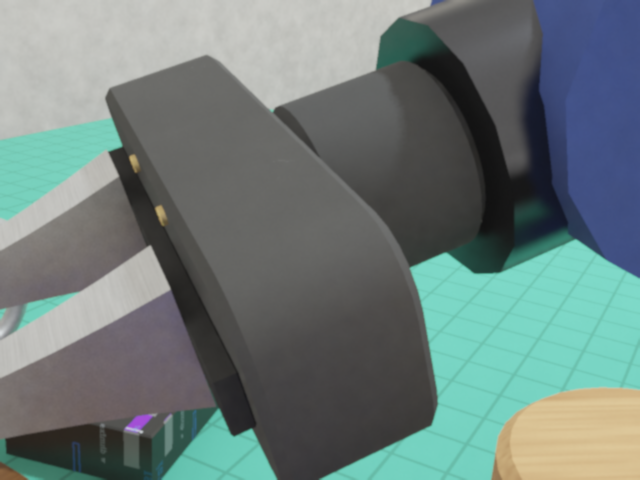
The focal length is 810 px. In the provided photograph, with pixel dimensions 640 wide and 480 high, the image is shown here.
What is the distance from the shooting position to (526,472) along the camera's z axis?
0.406 feet

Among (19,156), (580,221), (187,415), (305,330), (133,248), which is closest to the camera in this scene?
(305,330)

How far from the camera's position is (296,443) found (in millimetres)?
163

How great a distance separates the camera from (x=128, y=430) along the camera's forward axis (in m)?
0.342

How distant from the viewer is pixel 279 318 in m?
0.153

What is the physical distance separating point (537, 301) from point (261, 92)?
9.277 feet

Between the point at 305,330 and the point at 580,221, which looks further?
the point at 580,221

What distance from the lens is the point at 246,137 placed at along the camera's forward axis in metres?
0.205

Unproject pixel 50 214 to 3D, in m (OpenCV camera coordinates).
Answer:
(-0.077, -0.007, 0.229)

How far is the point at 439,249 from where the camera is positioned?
22.6 centimetres

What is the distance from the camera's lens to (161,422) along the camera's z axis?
1.146 feet

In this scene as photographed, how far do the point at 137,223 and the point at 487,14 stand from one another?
0.115m

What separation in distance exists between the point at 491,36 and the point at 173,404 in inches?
4.84

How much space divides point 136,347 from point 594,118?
0.121 metres

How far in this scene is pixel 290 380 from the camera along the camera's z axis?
6.10 inches

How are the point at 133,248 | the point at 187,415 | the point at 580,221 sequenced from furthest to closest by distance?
the point at 187,415, the point at 133,248, the point at 580,221

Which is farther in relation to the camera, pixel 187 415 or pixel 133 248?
pixel 187 415

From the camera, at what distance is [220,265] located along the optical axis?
15.9cm

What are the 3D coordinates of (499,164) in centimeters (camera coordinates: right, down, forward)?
(4.6, -1.9, 20.7)

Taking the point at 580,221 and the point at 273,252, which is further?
the point at 580,221

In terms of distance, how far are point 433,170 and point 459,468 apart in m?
0.214

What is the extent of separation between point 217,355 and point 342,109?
77mm

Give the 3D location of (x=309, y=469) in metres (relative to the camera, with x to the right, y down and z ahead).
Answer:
(-0.002, 0.048, 0.169)
